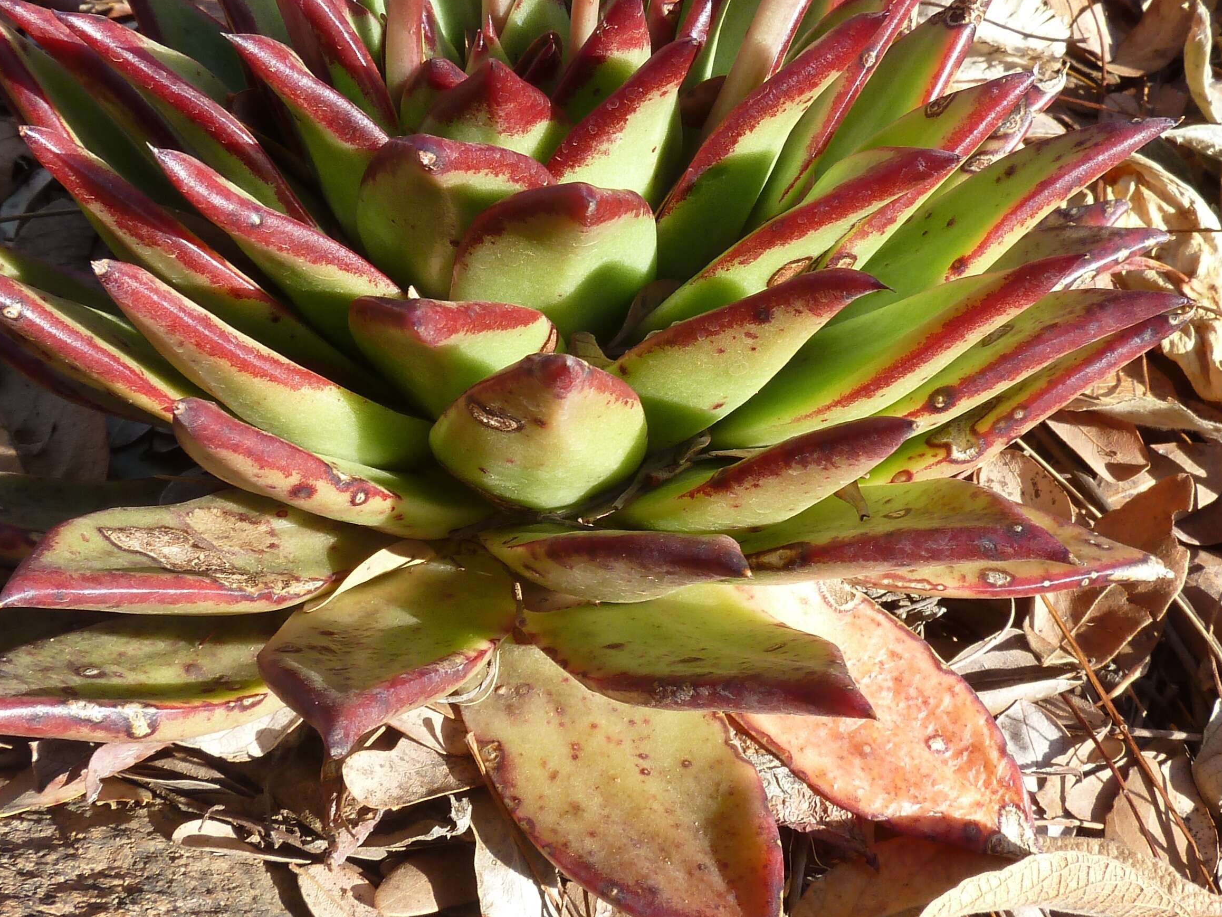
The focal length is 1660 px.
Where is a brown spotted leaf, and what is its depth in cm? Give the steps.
Position in the image: (190, 558)
Opposite edges: (12, 576), (388, 539)
Span in pixels = √((388 − 12)² + (576 − 539)²) = 378 px
True span ≈ 7.8 cm
Distance = focal length × true span / span in pixels = 1660 × 7.8 / 378 = 34.3 cm
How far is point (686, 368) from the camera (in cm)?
33.9
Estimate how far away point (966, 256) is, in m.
0.364
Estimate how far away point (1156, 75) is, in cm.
50.8
